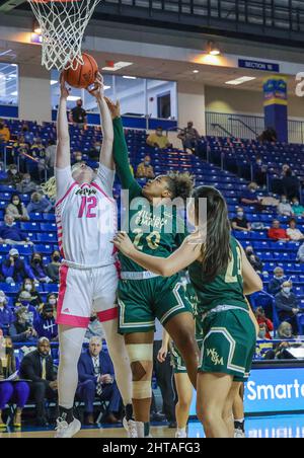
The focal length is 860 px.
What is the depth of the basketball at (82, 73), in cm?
664.5
